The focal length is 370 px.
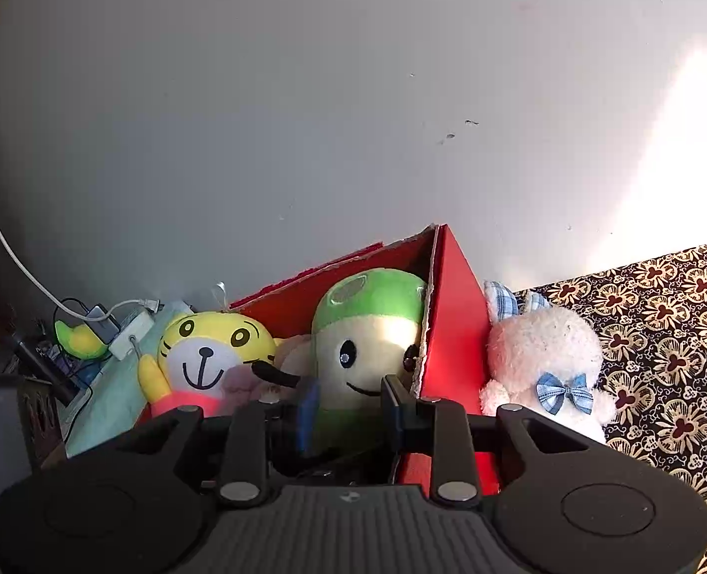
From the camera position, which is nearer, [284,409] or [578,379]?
[284,409]

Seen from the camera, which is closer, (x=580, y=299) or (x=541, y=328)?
(x=541, y=328)

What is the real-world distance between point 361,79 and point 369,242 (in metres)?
0.174

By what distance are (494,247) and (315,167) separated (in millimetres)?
193

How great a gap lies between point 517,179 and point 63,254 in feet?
3.244

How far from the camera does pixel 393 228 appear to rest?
0.373 metres

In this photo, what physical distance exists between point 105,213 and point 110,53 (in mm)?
303

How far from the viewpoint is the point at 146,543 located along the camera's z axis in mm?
38

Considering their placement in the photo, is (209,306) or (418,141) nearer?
(418,141)

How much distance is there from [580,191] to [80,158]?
700 mm

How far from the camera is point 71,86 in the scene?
0.373m

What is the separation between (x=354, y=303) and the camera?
0.634ft

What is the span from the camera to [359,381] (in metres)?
0.179

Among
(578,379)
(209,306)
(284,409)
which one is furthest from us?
(209,306)

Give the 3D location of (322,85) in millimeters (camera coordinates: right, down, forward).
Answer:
(-27, -181, 296)

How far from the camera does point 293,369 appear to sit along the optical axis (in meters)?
0.224

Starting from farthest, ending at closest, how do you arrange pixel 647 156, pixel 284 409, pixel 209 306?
pixel 209 306 → pixel 647 156 → pixel 284 409

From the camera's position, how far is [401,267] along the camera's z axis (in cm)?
27.6

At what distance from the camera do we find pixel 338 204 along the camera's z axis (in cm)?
37.6

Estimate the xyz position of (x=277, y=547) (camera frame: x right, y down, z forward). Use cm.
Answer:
(-1.1, 3.7, 4.2)

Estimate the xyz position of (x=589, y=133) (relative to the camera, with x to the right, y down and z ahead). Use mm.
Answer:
(191, -126, 236)

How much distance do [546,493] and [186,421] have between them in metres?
0.079

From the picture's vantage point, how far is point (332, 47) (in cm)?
26.8
